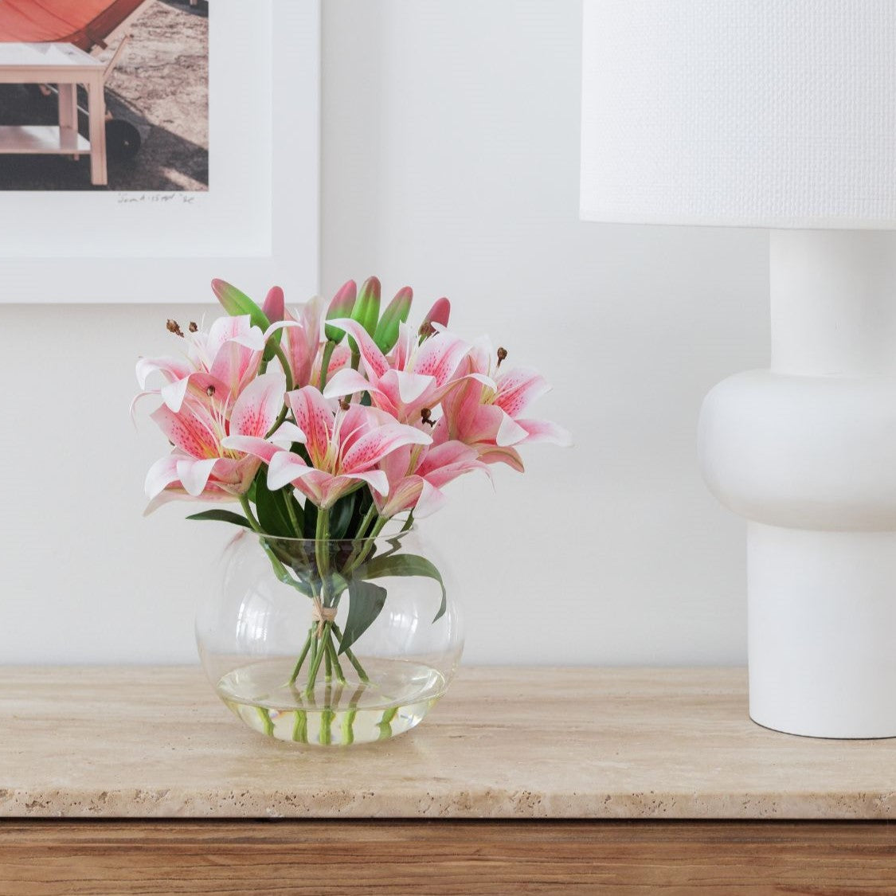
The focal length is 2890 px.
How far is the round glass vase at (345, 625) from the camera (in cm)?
204.1
